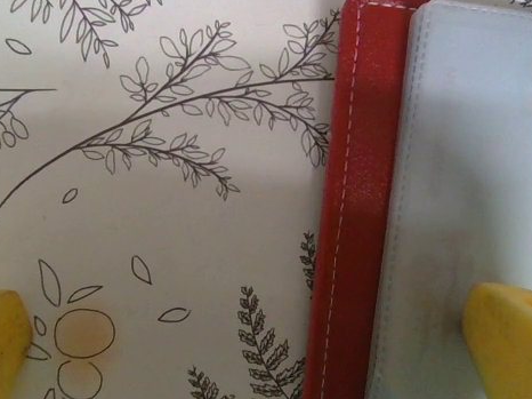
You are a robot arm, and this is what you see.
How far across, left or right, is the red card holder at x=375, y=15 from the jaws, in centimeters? It comes to 2.8 centimeters to the right.
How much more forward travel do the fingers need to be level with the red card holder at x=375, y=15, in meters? About 0.027 meters.
